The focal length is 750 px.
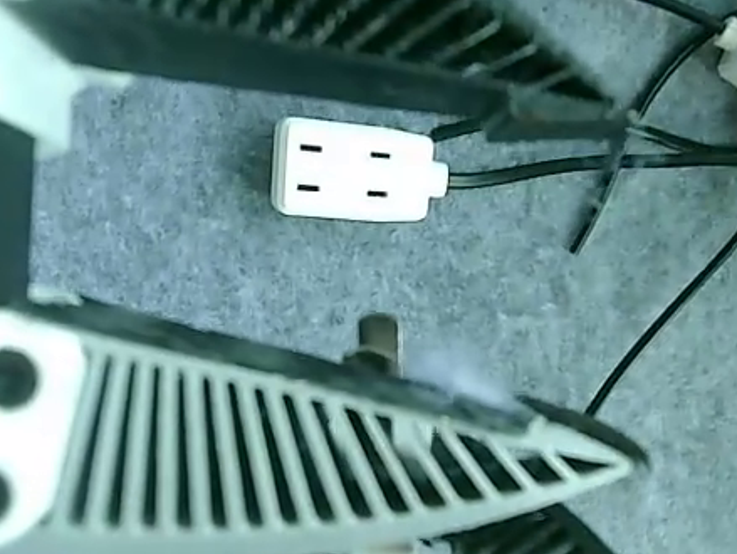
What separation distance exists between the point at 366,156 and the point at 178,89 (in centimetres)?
6.5

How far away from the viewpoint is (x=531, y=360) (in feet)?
0.938

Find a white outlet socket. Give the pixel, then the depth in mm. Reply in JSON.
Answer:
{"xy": [355, 170], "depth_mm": 249}

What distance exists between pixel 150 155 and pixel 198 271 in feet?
0.134

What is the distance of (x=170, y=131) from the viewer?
259 mm

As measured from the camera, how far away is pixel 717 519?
305 mm

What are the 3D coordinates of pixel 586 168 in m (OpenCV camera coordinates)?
(0.081, -0.041, 0.277)

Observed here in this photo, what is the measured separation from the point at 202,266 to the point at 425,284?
0.256 feet

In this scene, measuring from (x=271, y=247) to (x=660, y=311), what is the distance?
0.500ft

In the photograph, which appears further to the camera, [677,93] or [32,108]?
[677,93]

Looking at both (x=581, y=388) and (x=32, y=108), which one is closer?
(x=32, y=108)

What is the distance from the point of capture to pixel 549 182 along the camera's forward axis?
0.913 ft

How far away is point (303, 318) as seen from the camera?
272 millimetres

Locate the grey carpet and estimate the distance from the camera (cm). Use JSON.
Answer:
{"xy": [163, 249], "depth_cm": 26.3}

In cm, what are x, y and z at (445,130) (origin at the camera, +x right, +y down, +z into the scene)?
(2.7, -5.2, 26.9)

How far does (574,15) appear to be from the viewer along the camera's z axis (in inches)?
10.68

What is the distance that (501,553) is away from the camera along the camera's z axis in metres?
0.095

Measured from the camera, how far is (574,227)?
0.282 meters
